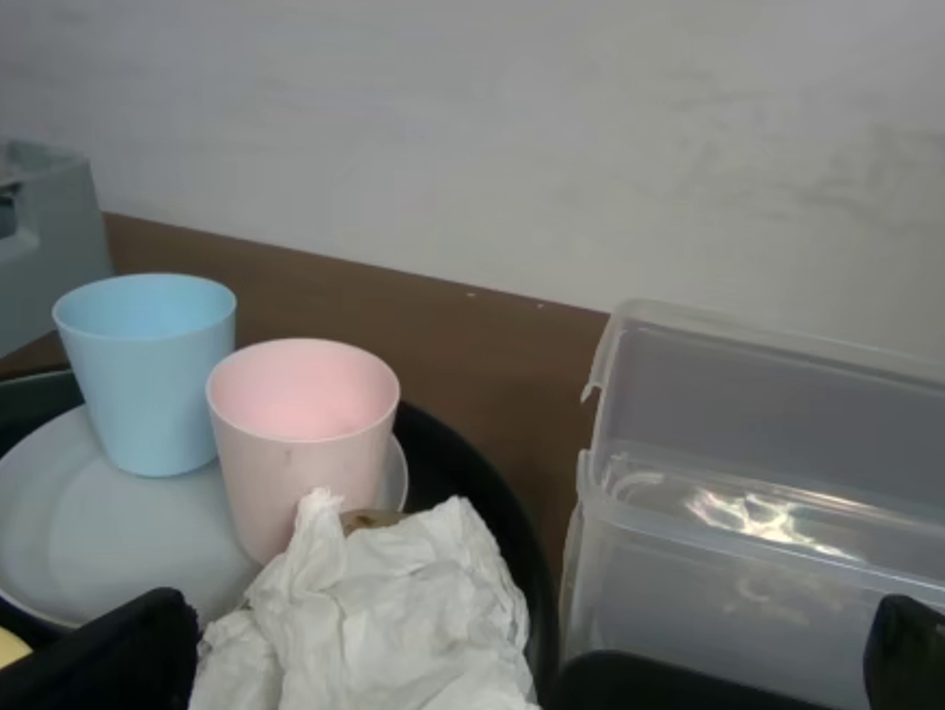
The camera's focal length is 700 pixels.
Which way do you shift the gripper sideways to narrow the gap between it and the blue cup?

left

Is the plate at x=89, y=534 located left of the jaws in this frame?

yes

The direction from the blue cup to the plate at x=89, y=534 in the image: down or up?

down

